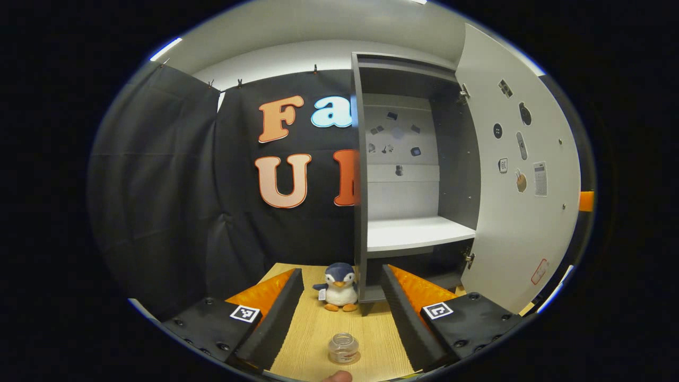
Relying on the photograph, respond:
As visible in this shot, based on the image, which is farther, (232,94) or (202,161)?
(232,94)

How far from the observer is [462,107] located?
0.40 metres

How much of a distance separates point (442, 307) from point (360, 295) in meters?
0.45

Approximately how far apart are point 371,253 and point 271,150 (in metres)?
0.79

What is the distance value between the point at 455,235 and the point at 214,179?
119.0 centimetres

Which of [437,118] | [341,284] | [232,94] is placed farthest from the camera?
[232,94]

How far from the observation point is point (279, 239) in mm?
912

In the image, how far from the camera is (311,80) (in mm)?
876

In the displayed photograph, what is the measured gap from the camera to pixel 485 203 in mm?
358

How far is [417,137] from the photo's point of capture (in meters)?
0.66

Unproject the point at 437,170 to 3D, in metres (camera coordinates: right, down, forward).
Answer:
(0.411, -0.115, 0.658)

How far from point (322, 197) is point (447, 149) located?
639mm

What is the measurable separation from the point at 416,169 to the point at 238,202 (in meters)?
0.98

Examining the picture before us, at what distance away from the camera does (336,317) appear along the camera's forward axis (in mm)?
469

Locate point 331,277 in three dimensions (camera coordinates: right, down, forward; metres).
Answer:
(-0.037, 0.303, 0.490)

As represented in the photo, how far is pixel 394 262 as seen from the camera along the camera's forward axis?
2.095ft

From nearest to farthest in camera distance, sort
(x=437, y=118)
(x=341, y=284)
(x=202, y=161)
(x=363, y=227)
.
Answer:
(x=363, y=227)
(x=341, y=284)
(x=437, y=118)
(x=202, y=161)

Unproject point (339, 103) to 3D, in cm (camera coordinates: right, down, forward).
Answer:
(-2.1, -60.4, 87.7)

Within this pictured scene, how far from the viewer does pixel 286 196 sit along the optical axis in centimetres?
88.3

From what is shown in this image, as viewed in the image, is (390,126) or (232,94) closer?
(390,126)

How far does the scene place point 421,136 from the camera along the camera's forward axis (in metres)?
0.66

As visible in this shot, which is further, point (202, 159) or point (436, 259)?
point (202, 159)

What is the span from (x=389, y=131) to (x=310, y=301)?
87.5 cm
